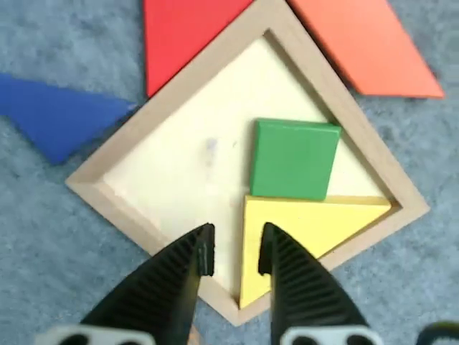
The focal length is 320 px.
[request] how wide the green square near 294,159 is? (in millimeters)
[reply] Approx. 35 mm
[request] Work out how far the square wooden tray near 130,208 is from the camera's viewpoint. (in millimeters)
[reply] Approx. 158 mm
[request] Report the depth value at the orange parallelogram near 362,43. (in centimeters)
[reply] Approx. 12 cm
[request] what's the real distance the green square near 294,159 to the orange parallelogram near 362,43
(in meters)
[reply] Approx. 0.05 m
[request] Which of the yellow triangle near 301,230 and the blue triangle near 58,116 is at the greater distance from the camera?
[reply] The yellow triangle
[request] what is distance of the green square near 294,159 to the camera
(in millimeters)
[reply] Approx. 141 mm
